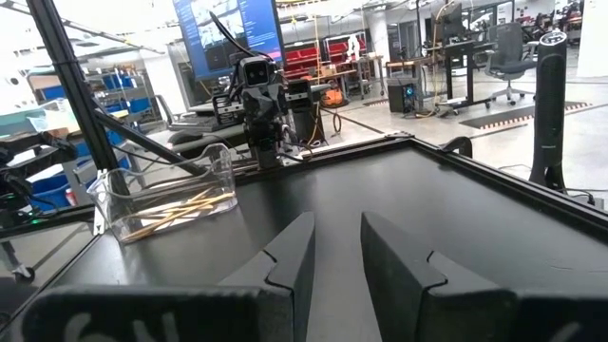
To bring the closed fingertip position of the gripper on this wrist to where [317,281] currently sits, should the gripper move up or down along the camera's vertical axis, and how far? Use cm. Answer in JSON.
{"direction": "down", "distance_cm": 10.7}

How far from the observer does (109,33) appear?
3808mm

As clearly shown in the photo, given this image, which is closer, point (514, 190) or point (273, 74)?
point (514, 190)

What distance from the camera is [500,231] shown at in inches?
14.97

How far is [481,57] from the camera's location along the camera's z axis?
13.460 ft

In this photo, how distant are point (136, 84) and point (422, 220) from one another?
448.5 centimetres

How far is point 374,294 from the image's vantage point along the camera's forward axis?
0.09 meters

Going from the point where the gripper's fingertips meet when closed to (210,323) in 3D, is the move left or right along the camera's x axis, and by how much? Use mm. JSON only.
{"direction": "left", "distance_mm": 22}

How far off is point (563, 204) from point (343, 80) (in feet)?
15.06

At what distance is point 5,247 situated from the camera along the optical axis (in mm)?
644

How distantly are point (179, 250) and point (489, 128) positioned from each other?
10.530ft

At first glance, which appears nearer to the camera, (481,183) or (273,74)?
(481,183)

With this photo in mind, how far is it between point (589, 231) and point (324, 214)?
332 mm

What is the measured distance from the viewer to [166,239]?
52.3 centimetres

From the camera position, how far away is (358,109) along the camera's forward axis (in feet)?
14.80

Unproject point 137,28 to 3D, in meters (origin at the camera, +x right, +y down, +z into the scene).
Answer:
(-2.176, -1.818, 3.890)

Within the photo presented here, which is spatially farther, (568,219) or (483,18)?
(483,18)

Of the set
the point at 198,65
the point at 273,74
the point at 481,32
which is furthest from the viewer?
the point at 481,32

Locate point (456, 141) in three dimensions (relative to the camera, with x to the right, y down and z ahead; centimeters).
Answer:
(31.6, -6.6, 65.9)

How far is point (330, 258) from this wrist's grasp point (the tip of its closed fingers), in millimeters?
296

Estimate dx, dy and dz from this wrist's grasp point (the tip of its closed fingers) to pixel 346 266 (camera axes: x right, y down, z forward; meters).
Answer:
(0.035, 0.095, 0.261)

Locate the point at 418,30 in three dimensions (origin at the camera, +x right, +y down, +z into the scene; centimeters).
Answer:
(151.7, -194.8, 424.1)

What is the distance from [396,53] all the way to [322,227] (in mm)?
4887

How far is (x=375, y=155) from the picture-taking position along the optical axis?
73.5cm

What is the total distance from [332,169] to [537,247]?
419mm

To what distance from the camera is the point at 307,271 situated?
0.273ft

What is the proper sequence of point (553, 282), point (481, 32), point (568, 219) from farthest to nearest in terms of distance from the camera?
point (481, 32)
point (568, 219)
point (553, 282)
